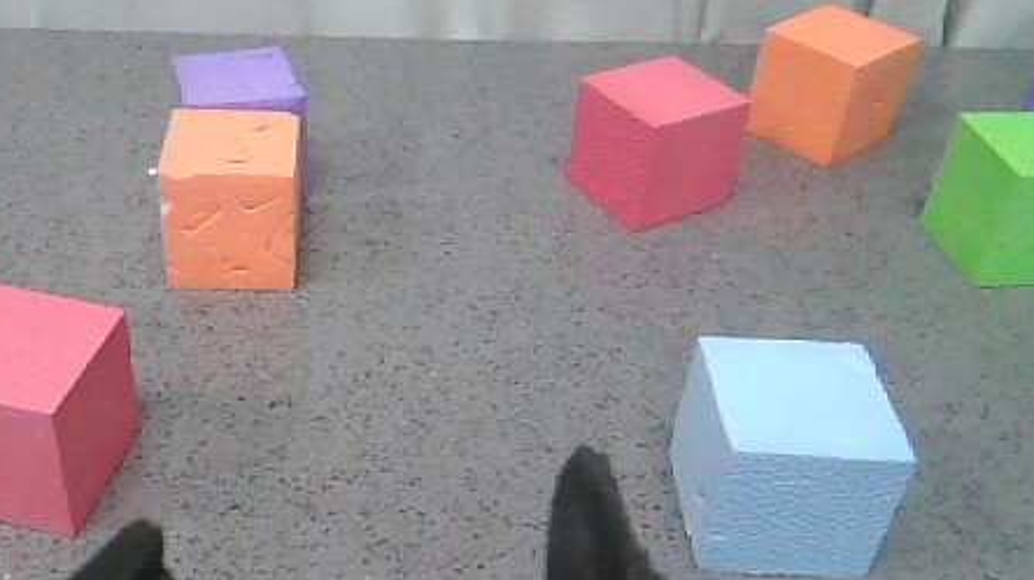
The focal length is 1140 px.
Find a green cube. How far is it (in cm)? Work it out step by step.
Position in the image: (1028, 203)
Edge pixels: (1025, 112), (1025, 283)
Apparent size = 283 - 112 = 171 px
Physical size: about 8.2 cm
Depth = focal length * physical size / apparent size = 1140 * 8.2 / 171 = 54.7 cm
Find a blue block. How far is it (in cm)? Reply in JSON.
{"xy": [790, 453], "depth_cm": 37.2}
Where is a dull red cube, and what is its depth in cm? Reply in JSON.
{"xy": [15, 394], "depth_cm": 38.2}
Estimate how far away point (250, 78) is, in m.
0.57
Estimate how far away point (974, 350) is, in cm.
51.2
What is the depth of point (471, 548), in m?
0.41
